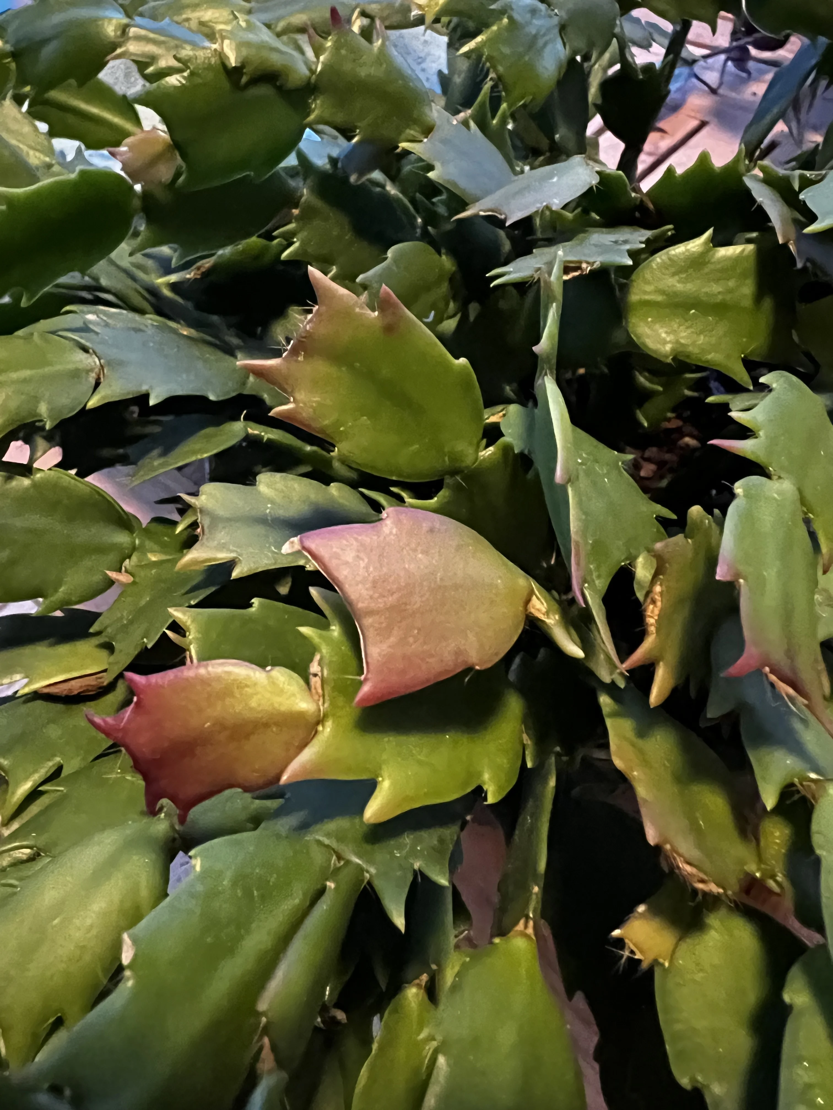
The camera depth at the pink-tinged leaf segment located at [427, 598] is 0.16 meters.
The camera depth at the spot at [659, 770] is 0.18 meters.
The camera depth at the spot at [208, 876] is 0.17 meters.
